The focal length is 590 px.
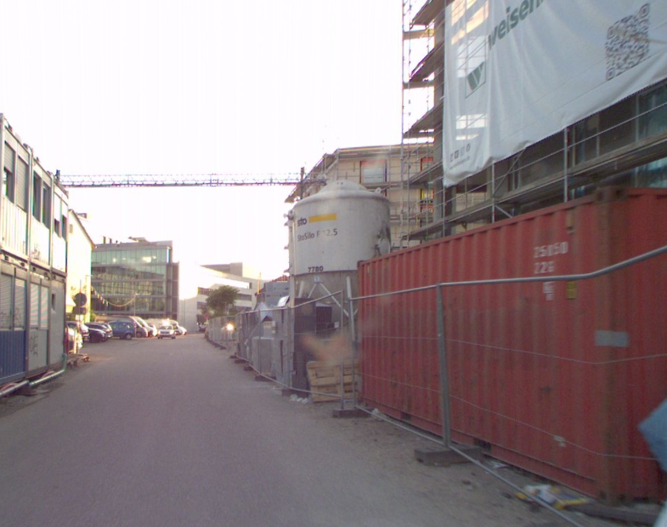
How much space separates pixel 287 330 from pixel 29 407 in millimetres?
5973

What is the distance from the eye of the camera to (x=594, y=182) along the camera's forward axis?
608 inches

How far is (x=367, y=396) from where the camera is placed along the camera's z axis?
10.5 metres

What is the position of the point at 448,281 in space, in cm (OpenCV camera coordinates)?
(132, 26, 808)

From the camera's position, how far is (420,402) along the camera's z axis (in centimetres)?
871

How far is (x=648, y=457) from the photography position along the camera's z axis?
505 centimetres

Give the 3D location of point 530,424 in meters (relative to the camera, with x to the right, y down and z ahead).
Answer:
(1.83, 1.59, 6.37)

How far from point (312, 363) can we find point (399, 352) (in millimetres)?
3385

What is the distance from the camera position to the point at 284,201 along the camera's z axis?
52.3m

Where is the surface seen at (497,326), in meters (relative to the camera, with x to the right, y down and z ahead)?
(1.66, 0.70, 7.00)

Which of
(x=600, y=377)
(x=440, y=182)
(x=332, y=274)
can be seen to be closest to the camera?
(x=600, y=377)

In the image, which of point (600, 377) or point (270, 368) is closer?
point (600, 377)

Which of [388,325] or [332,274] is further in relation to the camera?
[332,274]

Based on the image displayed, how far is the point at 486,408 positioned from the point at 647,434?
203cm

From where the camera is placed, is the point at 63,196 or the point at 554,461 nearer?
the point at 554,461

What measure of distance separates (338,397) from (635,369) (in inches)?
290

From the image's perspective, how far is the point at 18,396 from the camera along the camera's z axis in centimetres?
1169

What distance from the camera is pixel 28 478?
552cm

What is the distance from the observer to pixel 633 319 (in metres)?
5.26

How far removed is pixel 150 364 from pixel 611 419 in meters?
21.8

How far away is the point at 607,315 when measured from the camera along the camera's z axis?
18.1 ft

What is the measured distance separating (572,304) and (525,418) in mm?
1256

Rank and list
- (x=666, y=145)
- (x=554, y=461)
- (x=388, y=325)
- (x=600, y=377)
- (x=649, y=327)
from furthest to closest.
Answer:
(x=666, y=145) > (x=388, y=325) > (x=554, y=461) > (x=600, y=377) > (x=649, y=327)
